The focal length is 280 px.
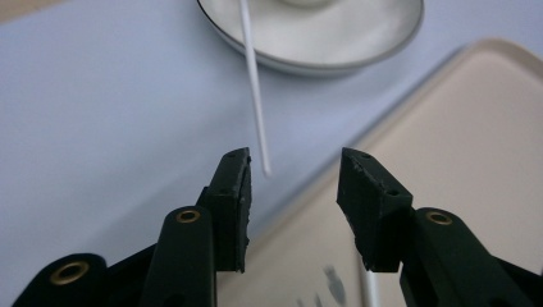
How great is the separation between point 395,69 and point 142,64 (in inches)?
7.82

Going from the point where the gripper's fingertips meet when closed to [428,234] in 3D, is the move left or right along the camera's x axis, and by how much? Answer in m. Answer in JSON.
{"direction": "right", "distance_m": 0.025}

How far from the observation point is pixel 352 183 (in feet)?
0.293

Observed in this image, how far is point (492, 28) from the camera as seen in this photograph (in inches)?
10.33

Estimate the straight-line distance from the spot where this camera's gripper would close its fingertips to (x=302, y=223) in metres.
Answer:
0.062

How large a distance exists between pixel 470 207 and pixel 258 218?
0.450 feet

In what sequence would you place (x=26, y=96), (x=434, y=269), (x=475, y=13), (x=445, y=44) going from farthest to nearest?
(x=475, y=13) > (x=445, y=44) > (x=26, y=96) > (x=434, y=269)

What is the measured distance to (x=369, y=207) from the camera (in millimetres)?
78

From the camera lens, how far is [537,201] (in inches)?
7.23

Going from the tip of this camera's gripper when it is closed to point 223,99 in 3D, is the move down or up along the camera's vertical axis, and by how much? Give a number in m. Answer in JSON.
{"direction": "up", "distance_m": 0.045}

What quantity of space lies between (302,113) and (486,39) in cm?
17.7

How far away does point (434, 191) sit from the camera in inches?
7.09

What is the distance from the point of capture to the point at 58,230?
0.152m

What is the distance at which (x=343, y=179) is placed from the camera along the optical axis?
9.6 cm

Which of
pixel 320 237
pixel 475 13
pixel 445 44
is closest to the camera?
pixel 320 237

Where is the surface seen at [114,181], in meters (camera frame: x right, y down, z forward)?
(-0.094, 0.017, 0.166)

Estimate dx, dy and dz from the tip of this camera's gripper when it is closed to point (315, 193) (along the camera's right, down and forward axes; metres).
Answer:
(0.017, 0.018, 0.056)

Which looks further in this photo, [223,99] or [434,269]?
[223,99]

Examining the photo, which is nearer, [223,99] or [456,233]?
[456,233]

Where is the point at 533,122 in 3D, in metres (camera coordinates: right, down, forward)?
(0.204, -0.024, 0.213)

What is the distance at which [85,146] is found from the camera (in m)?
0.174

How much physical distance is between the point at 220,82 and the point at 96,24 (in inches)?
4.45

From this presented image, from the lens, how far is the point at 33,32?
0.682 ft

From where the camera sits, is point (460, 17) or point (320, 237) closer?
point (320, 237)

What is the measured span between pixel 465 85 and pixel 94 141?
0.916 feet

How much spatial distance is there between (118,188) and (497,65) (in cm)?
31.0

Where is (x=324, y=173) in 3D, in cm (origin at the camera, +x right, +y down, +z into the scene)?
(3.5, 1.3, 17.8)
